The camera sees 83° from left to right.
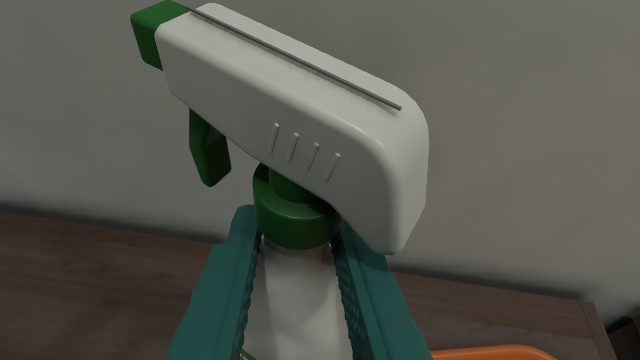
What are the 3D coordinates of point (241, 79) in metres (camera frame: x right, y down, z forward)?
(-0.019, -0.025, 0.090)

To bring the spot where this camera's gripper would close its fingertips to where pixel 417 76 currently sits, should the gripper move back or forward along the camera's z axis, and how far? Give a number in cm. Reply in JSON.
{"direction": "forward", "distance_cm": 8.3}

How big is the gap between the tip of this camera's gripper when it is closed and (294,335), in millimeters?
52

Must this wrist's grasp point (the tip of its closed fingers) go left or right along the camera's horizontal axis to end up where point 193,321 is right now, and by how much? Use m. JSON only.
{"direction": "left", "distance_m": 0.020}

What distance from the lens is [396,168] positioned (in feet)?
0.273

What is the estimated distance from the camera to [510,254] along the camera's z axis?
1.292 ft

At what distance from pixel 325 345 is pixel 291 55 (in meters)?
0.135

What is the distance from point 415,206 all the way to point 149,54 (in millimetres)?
91

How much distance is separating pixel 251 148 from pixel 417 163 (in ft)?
0.154

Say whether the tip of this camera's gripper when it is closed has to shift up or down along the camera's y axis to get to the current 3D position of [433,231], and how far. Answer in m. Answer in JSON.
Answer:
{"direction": "down", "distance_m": 0.033}

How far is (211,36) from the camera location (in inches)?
3.76

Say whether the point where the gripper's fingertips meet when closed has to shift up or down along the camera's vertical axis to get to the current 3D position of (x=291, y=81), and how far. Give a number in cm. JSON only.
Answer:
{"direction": "up", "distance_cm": 4.4}

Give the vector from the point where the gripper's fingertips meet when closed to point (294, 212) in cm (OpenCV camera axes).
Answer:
(0.3, -1.0, -5.4)

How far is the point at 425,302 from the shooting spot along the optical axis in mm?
403

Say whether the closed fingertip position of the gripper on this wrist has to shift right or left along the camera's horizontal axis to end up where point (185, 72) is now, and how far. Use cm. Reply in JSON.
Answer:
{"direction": "left", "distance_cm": 2.6}

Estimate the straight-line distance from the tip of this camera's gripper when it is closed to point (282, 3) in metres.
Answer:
0.141

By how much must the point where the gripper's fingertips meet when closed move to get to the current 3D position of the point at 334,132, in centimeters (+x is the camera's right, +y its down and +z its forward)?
(1.4, -3.1, -8.3)

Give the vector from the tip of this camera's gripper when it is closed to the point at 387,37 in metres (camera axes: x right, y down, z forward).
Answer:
(0.054, -0.111, 0.065)

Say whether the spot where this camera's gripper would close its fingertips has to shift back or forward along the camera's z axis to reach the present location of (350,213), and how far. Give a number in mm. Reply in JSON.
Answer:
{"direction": "back", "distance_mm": 67}

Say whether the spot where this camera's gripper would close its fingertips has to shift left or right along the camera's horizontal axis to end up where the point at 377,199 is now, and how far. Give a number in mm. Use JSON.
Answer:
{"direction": "right", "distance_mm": 25}
